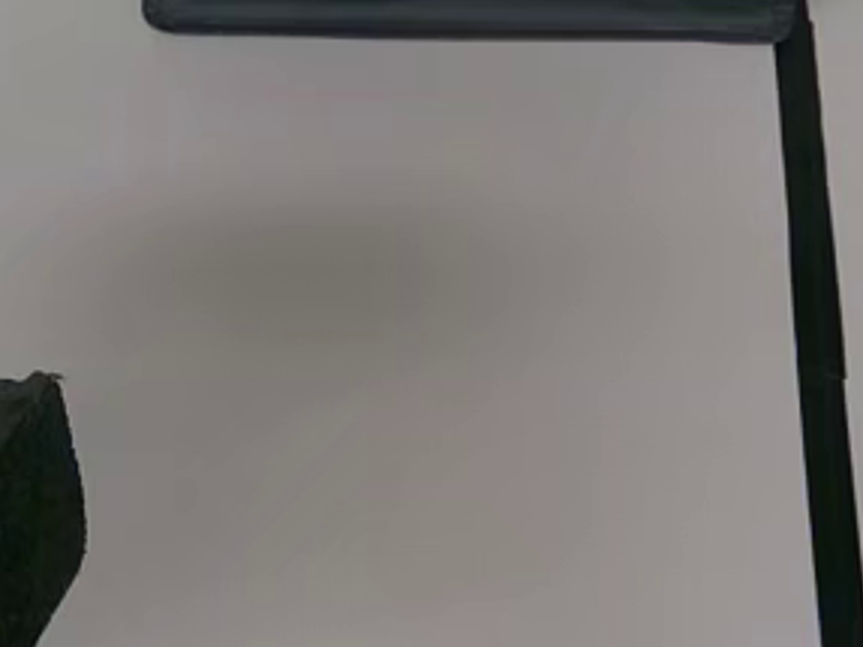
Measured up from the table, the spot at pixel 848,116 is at 0.000 m.
